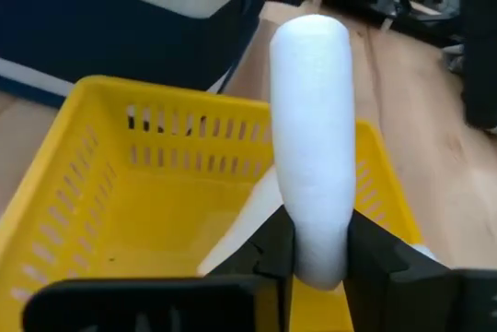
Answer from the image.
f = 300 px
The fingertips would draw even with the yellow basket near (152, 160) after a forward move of 62 mm.
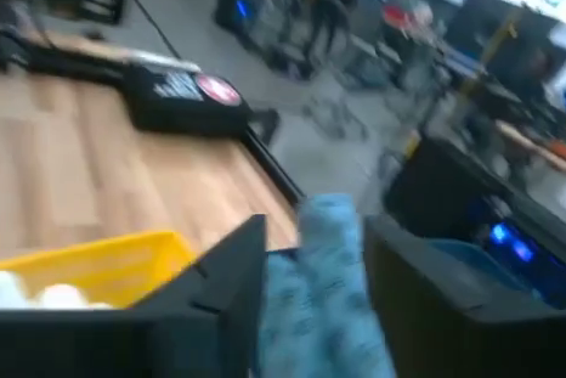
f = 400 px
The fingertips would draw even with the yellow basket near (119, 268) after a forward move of 162 mm.
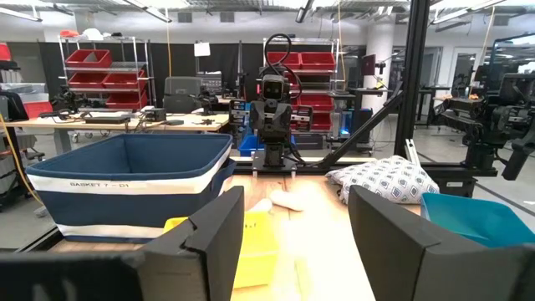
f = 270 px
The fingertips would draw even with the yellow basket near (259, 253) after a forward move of 173 mm.
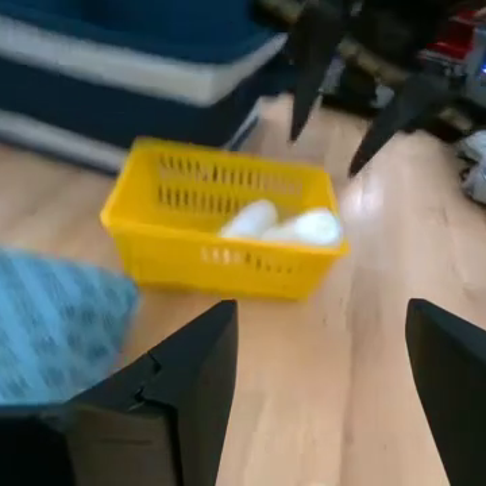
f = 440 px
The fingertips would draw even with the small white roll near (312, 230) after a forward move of 176 mm.
